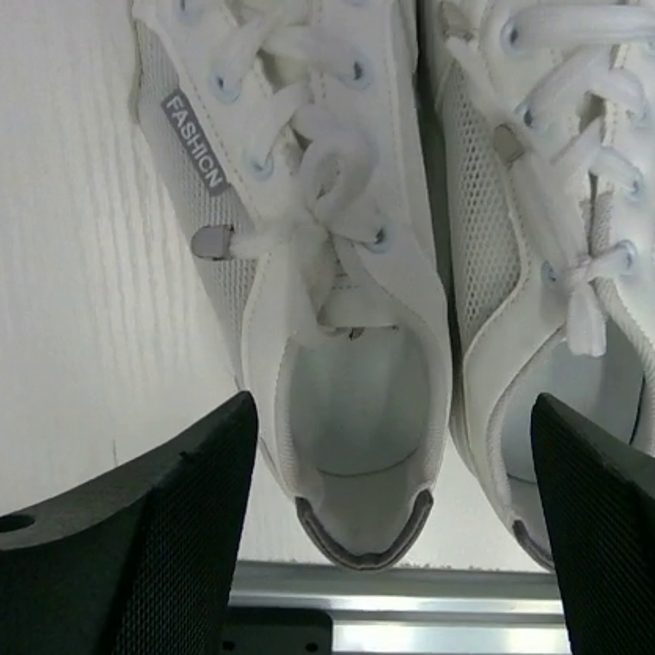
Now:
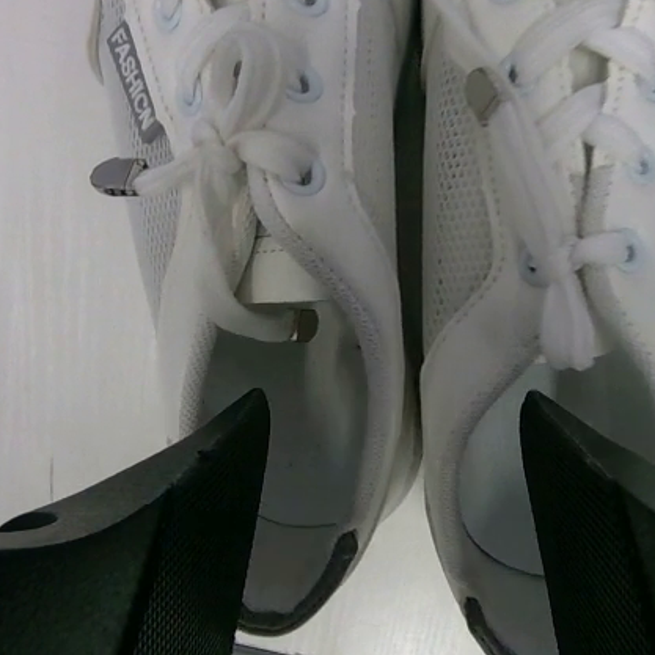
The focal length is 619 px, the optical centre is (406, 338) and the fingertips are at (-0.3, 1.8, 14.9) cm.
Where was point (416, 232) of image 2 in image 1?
[442, 229]
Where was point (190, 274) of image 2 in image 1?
[278, 311]
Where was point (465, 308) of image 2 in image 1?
[500, 310]
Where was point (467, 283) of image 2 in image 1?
[498, 288]
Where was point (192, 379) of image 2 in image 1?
[282, 387]
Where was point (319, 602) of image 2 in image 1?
[409, 542]
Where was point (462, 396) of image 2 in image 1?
[501, 381]
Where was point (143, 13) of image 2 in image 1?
[199, 84]
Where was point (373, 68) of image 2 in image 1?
[407, 116]
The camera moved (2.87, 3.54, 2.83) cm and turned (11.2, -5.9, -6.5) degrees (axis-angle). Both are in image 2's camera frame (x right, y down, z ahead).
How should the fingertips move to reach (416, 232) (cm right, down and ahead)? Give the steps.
Same point in image 1: (442, 229)
Lens distortion: small
Corrected for the turn = (442, 229) rotated by (-11.2, 5.9, 6.5) degrees = (511, 359)
Disparity in y = 359 - 232 = 127 px
Pixels from centre = 359 - 338 = 21 px
Depth = (focal length · move down - pixels from centre · move ahead) / disparity = (619 · 3.54 - 21 · 2.83) / 127 = (2191.26 - 59.43) / 127 = 2131.83 / 127 = 16.8 cm
Right of the camera = (x - centre x) · depth / focal length = (416 - 406) · 16.8 / 619 = 0.3 cm
Down from the camera = (y - centre y) · depth / focal length = (232 - 338) · 16.8 / 619 = -2.9 cm
From the fingertips = (right, down, depth) - fingertips = (0.3, -2.9, 16.8) - (-0.3, 1.8, 14.9) = (0.6, -4.7, 1.9) cm
Would closing now pinch that exact spot? no
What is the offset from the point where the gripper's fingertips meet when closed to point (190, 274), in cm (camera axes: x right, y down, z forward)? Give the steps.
Same point in image 1: (278, 311)
Lens distortion: small
Corrected for the turn = (278, 311) rotated by (-11.2, 5.9, 6.5) degrees = (340, 421)
Disparity in x = 340 - 190 = 150 px
Pixels from centre = 340 - 406 = -66 px
Depth = (focal length · move right - pixels from centre · move ahead) / disparity = (619 · 2.87 - (-66) · 2.83) / 150 = (1776.53 - (-186.78)) / 150 = 1963.31 / 150 = 13.1 cm
Right of the camera = (x - centre x) · depth / focal length = (190 - 406) · 13.1 / 619 = -4.6 cm
Down from the camera = (y - centre y) · depth / focal length = (274 - 338) · 13.1 / 619 = -1.4 cm
From the fingertips = (right, down, depth) - fingertips = (-4.6, -1.4, 13.1) - (-0.3, 1.8, 14.9) = (-4.3, -3.2, -1.8) cm
Would closing now pinch that exact spot? no
